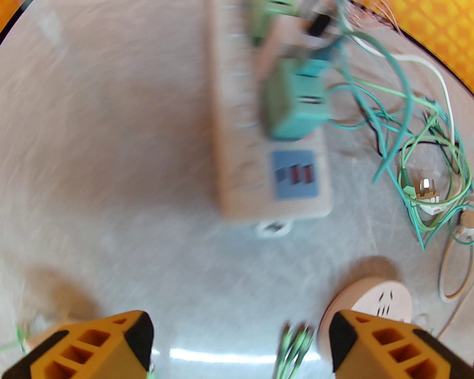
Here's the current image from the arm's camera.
Is the plug at (428, 195) left or right of the robot hand?
A: left
B: right

B

Which direction along each gripper axis, and how far, to get the fingertips on the long white power strip at (275, 183)?
A: right: 3.6 centimetres, then up: 1.8 centimetres, then forward: 8.5 centimetres
B: left: 3.6 centimetres, then up: 1.8 centimetres, then forward: 8.5 centimetres

A

What's the camera depth reading for the plug at (428, 195)?
A: 20.1 centimetres
B: 41.1 centimetres

A

